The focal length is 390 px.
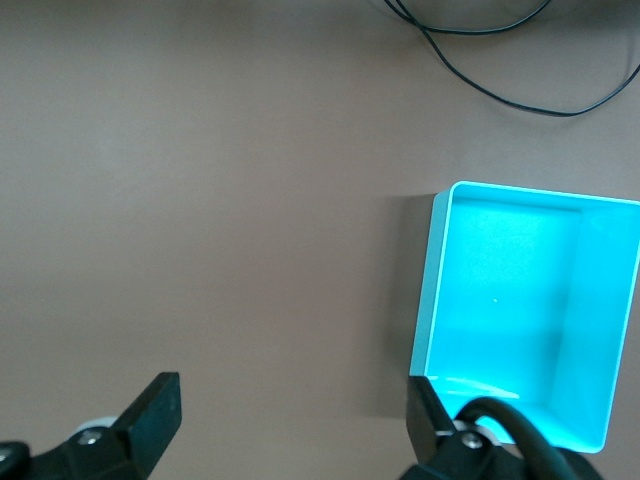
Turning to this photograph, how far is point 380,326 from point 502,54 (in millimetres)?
427

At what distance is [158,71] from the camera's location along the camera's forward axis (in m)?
0.544

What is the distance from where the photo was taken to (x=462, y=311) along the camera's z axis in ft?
1.879

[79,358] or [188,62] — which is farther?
[79,358]

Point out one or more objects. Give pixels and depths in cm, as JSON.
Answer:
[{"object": "blue box", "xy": [520, 311], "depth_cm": 57.3}]

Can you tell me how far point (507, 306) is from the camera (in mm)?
572

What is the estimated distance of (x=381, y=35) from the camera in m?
0.541

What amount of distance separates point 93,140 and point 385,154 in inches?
16.55

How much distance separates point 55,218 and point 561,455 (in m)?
0.654

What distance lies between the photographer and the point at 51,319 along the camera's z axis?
0.574 metres

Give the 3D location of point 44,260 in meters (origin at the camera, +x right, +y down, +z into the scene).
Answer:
(-0.411, 0.028, 0.567)

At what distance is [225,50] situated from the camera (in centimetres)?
54.2

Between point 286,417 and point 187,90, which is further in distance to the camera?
point 286,417

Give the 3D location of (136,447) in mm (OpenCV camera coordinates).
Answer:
(-56, 62, 115)

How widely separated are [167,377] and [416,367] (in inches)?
17.47

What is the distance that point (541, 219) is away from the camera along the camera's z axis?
56.2cm

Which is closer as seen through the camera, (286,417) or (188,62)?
(188,62)

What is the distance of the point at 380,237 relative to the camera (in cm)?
56.4
